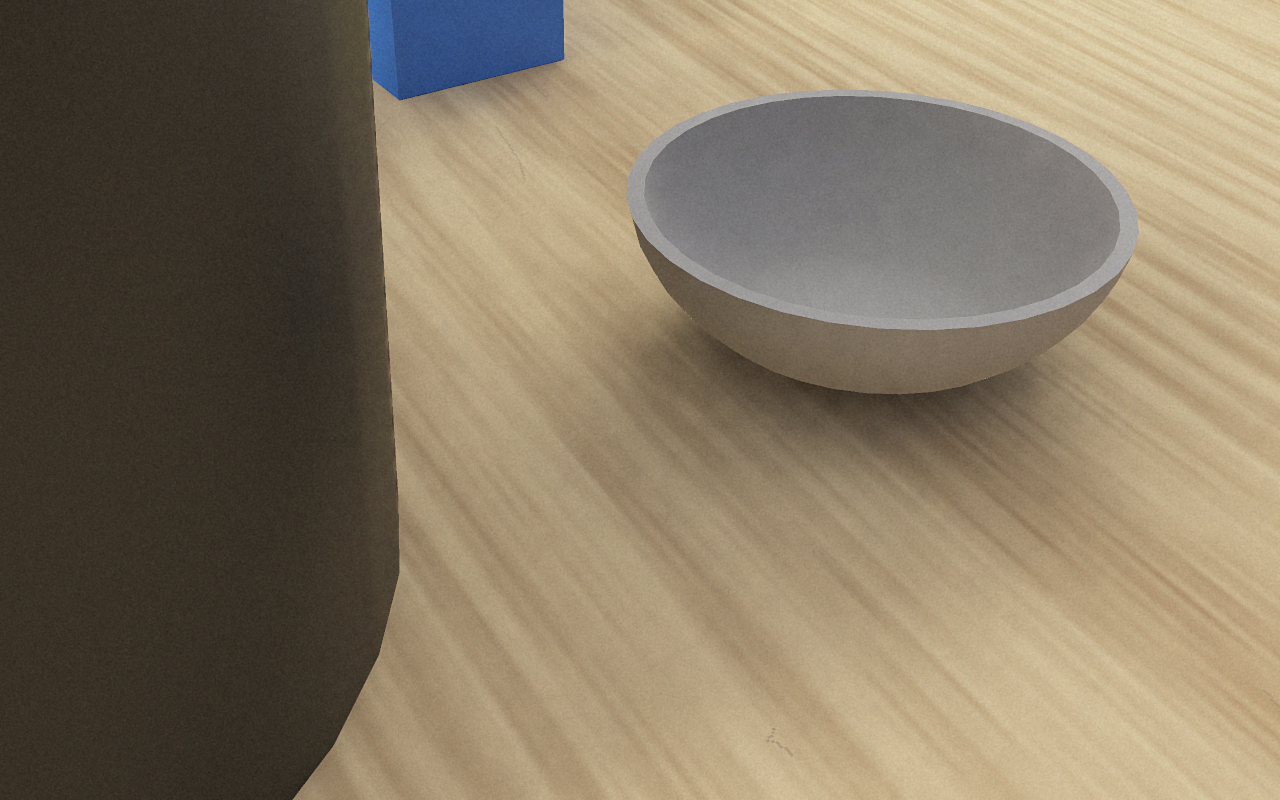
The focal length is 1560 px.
Question: How distant is the bowl near x=879, y=235 from the point at x=154, y=701? Use millimetres. Roughly is fine. Write numbers in words.
Answer: one hundred eighty-one millimetres

Question: How distant is the point at x=283, y=123 from the point at x=330, y=555? Use millimetres. Roughly is fine. Write numbers in words.
Answer: fifty-seven millimetres

Question: How distant is the point at x=57, y=553 from the point at x=414, y=493? Use millimetres. Roughly is fine. Write numbers in words.
Answer: one hundred three millimetres

Question: How distant is the point at x=391, y=539 from the point at x=784, y=330? Use millimetres. Roughly is fine. Write numbers in words.
Answer: sixty-eight millimetres

Question: I want to know how far the bowl near x=879, y=235 is from the camera. Use millimetres. Roughly is fine. Write numbers in words.
Answer: three hundred one millimetres

Question: Which one is closer to the lens, the point at x=283, y=123 or the point at x=330, y=555, in this image?
Answer: the point at x=283, y=123

Question: What's the camera depth reading for the point at x=57, y=553? Use millimetres. Roughly is fine. Write numbers in words.
Answer: one hundred forty-one millimetres

Question: What's farther from the viewpoint: the point at x=154, y=701 or the point at x=784, y=330?
Answer: the point at x=784, y=330

